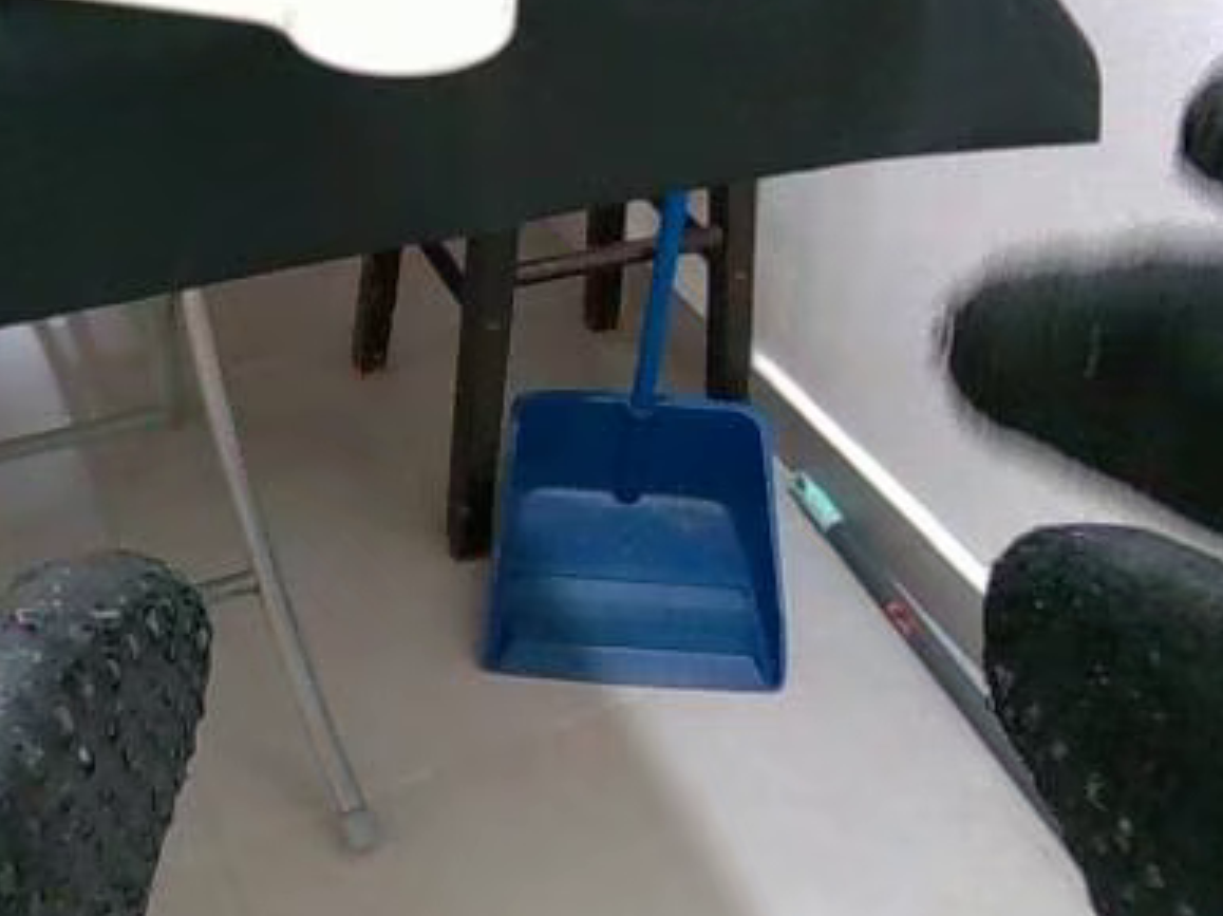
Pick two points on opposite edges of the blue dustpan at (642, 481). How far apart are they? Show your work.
Physical span ≈ 34.6 cm
Opposite edges: (632, 684), (653, 266)
Span in the image = sqrt((653 - 632)^2 + (684 - 266)^2) = 419 px
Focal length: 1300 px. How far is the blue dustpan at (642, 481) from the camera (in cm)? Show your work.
Depth = focal length * physical span / span in the image = 1300 * 34.6 / 419 = 107.4 cm
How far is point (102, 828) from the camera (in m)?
0.079
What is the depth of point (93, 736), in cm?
7.8
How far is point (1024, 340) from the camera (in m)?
0.122
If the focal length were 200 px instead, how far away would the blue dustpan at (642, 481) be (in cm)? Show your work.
Depth = focal length * physical span / span in the image = 200 * 34.6 / 419 = 16.5 cm
